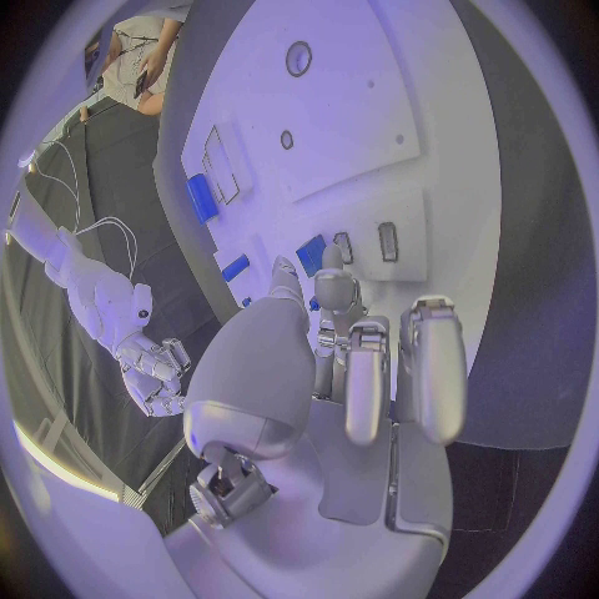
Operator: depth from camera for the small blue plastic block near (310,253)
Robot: about 0.131 m
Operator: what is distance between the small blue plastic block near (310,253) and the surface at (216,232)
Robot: about 0.225 m
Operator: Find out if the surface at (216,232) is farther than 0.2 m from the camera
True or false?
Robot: true
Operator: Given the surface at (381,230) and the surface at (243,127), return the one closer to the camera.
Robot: the surface at (381,230)
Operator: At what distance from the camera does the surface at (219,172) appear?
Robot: about 0.164 m
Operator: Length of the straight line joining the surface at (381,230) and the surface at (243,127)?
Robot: about 0.151 m
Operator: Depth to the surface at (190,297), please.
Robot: about 0.970 m
